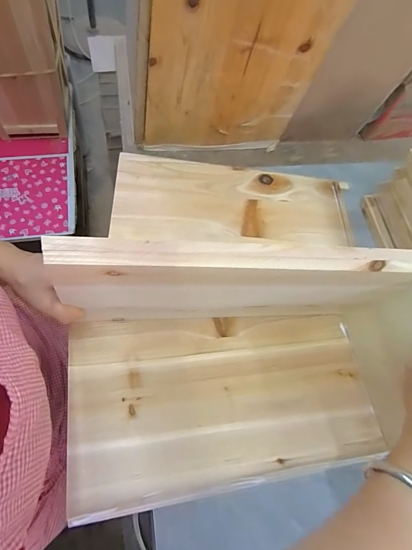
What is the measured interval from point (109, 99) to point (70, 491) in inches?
40.37

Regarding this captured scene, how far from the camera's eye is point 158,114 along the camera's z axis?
0.53 meters

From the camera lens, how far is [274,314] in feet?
1.72

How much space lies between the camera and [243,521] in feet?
1.45

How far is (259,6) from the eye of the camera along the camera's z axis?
0.41m

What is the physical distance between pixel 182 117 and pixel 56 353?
0.47 meters

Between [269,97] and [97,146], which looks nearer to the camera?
[269,97]

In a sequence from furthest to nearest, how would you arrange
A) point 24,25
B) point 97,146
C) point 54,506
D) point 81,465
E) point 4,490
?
point 97,146
point 24,25
point 54,506
point 81,465
point 4,490

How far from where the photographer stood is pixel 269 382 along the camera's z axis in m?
0.49

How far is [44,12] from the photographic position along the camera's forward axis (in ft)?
1.77

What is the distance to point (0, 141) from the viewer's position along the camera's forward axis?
82.1cm

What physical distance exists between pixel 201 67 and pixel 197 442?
0.54m

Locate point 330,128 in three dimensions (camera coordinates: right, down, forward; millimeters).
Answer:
(243, -308, 674)

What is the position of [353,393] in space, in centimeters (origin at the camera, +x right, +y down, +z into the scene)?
(19.4, 15.9, 50.9)

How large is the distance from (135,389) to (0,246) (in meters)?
0.26

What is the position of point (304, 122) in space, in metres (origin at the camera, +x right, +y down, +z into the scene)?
(0.185, -0.313, 0.647)

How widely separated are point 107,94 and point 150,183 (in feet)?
1.88

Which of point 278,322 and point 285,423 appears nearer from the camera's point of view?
point 285,423

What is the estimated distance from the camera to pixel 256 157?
668 millimetres

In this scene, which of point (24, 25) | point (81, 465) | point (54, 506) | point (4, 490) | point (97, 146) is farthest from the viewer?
point (97, 146)

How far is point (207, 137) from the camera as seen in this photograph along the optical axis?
0.61m

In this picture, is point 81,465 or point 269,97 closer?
point 81,465

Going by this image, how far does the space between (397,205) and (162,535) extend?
605 millimetres
